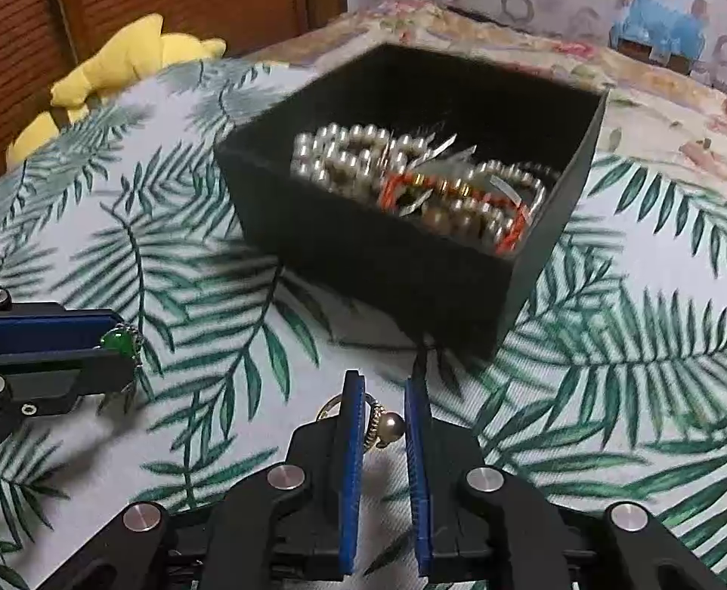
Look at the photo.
Query: Next: the black jewelry box near column 388, row 255 or the point near column 123, row 66, which is closer to the camera?
Result: the black jewelry box
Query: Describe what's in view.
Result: A gripper is positioned around a ring with a bead on leaf-print fabric, with a dark open box of beaded jewelry behind it and a second gripper holding a green-stone piece at left.
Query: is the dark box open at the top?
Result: Yes, it's open.
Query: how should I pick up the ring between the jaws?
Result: Close the jaws slowly and grip the band lightly so the bead doesn't get scratched or knocked loose.
Query: Say which is nearer to the lens: the stone near column 119, row 344 or the bed near column 652, row 119.
Result: the stone
Query: depth of the spot at column 626, row 531
Answer in cm.
Result: around 6.1 cm
